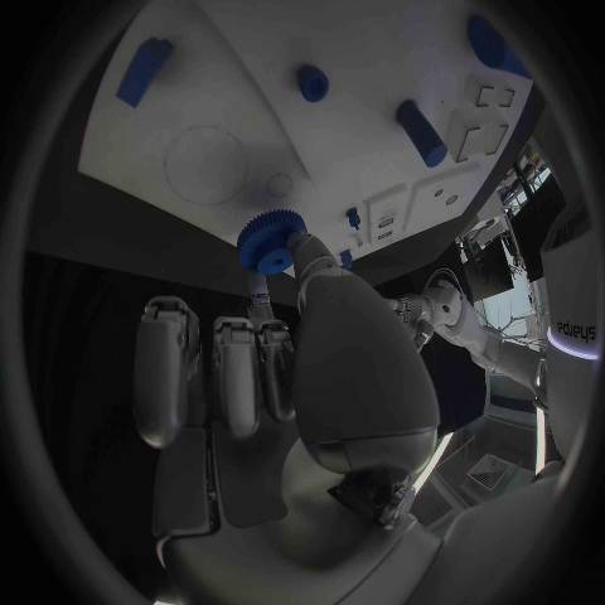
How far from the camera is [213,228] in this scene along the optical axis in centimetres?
15.6

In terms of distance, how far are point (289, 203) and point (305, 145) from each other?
67mm

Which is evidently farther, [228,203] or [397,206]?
[397,206]

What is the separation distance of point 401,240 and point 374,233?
11.9 cm

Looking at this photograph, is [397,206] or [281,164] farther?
[397,206]

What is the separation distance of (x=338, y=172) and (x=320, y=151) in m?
0.025

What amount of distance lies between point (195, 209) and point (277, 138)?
0.087m

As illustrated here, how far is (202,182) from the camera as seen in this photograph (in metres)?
0.106

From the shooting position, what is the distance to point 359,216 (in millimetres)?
205

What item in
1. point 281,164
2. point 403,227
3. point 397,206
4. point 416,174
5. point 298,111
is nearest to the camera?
point 298,111

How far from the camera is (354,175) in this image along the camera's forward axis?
0.464 ft

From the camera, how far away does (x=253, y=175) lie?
4.66 inches

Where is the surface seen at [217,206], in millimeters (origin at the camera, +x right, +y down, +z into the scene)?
(-74, -69, 133)

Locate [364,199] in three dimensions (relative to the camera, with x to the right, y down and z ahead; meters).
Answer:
(0.077, -0.096, 0.176)

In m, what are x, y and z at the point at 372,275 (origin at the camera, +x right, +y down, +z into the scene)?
(0.233, -0.068, 0.505)

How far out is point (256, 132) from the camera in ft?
0.288

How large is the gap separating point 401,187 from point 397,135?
0.276 feet

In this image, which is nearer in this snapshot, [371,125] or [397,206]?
[371,125]

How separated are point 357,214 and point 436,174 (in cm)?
11.5

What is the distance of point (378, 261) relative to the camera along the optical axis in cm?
40.1

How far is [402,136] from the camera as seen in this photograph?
0.091 m

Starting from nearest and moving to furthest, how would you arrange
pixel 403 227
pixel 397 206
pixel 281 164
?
pixel 281 164 < pixel 397 206 < pixel 403 227

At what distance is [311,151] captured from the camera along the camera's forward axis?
98 millimetres
